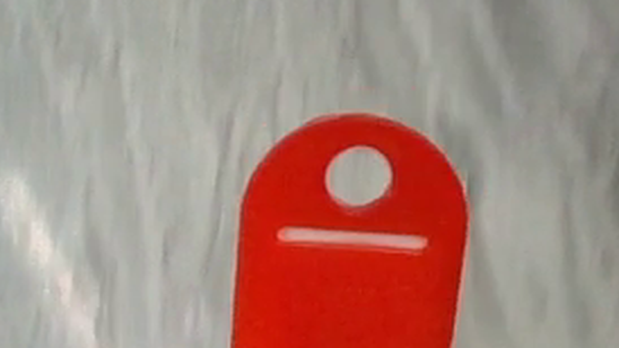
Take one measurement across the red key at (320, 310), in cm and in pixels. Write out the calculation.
Real size ~ 2.2 cm
Opposite edges: (233, 303), (456, 322)
Size in pixels = sqrt((456 - 233)**2 + (322 - 303)**2) = 224 px
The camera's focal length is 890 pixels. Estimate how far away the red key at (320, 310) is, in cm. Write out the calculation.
Distance from the camera = focal length * real size / size in pixels = 890 * 2.2 / 224 = 8.7 cm
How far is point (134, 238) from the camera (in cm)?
16.5
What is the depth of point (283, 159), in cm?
8.6
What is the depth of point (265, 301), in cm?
8.8
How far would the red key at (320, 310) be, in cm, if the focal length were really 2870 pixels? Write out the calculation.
Distance from the camera = focal length * real size / size in pixels = 2870 * 2.2 / 224 = 28.2 cm
